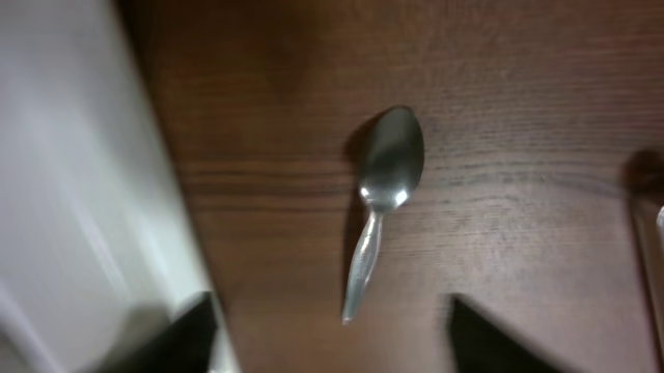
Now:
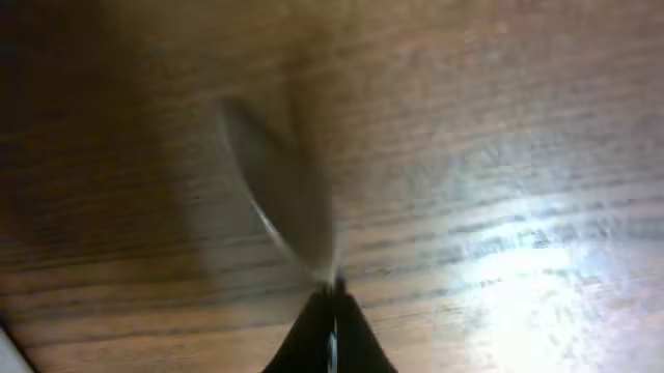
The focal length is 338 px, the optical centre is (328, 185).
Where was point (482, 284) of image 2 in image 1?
[470, 200]
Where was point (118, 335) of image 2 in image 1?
[248, 208]
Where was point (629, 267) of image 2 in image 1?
[551, 199]
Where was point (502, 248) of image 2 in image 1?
[486, 180]
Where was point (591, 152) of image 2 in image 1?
[543, 132]
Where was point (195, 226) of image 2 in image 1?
[315, 145]
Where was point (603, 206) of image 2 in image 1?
[544, 163]
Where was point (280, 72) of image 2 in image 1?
[388, 64]
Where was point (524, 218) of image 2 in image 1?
[501, 164]
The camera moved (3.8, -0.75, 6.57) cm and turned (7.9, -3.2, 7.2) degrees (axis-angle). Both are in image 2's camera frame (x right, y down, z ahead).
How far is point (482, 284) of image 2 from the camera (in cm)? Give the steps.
In image 1: (470, 200)
Lens distortion: small
Without the rotation = (470, 200) rotated by (-7.9, 3.2, -7.2) degrees = (498, 228)
Shift in y = 228 - 284 = -56 px
Pixels from centre = 228 - 185 = 43 px
Depth = (focal length * move down - pixels from centre * move ahead) / shift = (338 * (-0.75) - 43 * 6.57) / (-56) = (-253.5 - 282.51) / (-56) = -536.01 / (-56) = 9.6 cm
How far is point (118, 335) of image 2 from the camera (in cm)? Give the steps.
In image 1: (248, 208)
Lens distortion: small
Without the rotation = (248, 208) rotated by (-7.9, 3.2, -7.2) degrees = (273, 264)
Shift in x = 273 - 118 = 155 px
Pixels from centre = 273 - 328 = -55 px
Depth = (focal length * move right - pixels from centre * move ahead) / shift = (338 * 3.8 - (-55) * 6.57) / 155 = (1284.4 - (-361.35)) / 155 = 1645.75 / 155 = 10.6 cm
